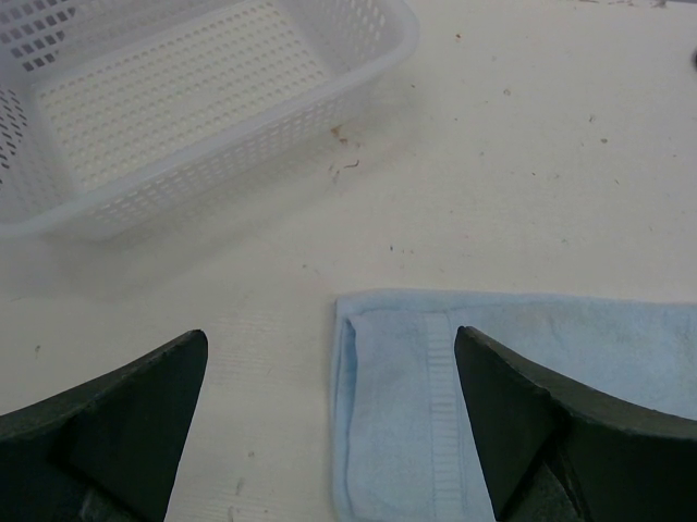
<question>Is the point at (662,424) further away from the camera than the point at (339,112)? (Y/N)</question>
<answer>N</answer>
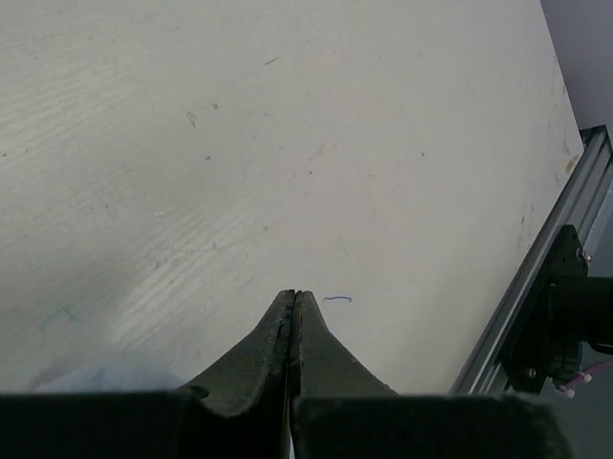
<question>Is the point at (6,222) further away from the camera than the point at (578,348)? (Y/N)</question>
<answer>N</answer>
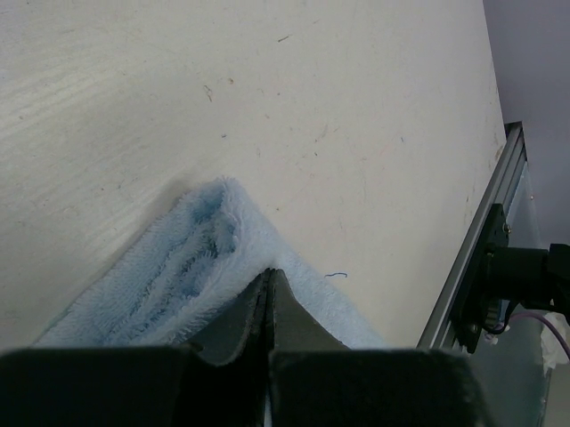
<question>Is the point at (313,301) further away from the camera than the point at (285,108)? (Y/N)</question>
<answer>N</answer>
